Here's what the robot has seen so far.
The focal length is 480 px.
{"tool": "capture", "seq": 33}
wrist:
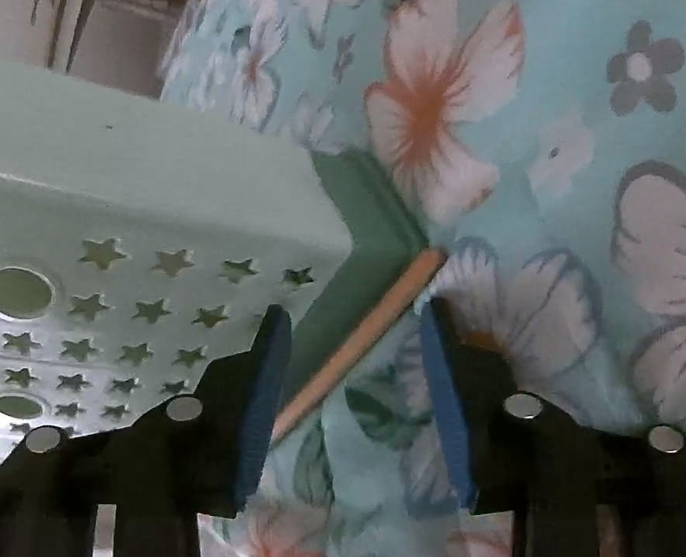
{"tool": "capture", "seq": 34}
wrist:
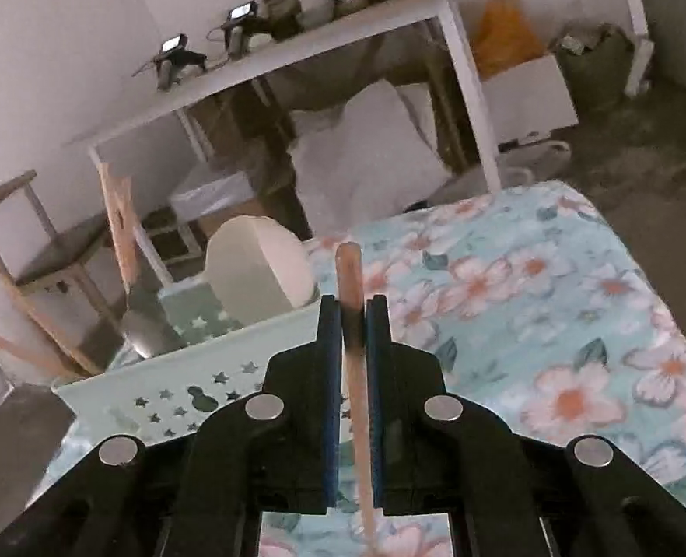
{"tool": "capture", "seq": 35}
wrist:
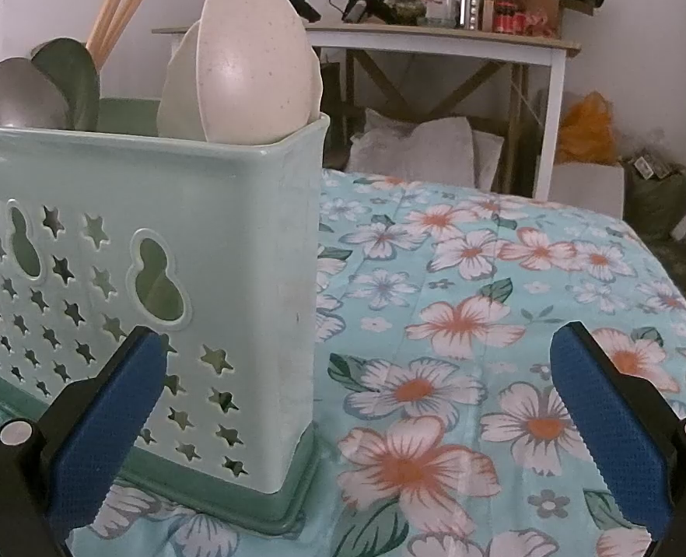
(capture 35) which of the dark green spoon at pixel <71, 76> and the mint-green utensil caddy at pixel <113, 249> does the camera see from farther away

The dark green spoon.

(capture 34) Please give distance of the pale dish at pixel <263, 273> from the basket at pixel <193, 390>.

8.0 cm.

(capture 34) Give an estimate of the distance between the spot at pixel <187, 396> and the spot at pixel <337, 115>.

144.8 cm.

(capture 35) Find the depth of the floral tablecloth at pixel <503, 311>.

30.4 cm.

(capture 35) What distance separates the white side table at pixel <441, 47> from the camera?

97.3 cm.

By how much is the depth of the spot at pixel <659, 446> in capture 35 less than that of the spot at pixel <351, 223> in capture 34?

154.4 cm.

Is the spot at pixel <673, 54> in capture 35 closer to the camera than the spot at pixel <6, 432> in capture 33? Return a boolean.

False

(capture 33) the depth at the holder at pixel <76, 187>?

7.8 cm.

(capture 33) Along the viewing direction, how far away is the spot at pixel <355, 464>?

13.2 cm.

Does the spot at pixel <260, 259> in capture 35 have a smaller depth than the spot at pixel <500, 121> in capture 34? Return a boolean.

True

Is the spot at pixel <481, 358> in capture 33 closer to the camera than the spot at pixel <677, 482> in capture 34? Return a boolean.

True

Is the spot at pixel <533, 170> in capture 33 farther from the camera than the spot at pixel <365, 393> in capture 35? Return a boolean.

False

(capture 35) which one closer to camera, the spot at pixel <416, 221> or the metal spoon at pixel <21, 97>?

The metal spoon at pixel <21, 97>.

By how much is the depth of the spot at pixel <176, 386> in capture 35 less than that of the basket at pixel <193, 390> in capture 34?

12.0 cm.

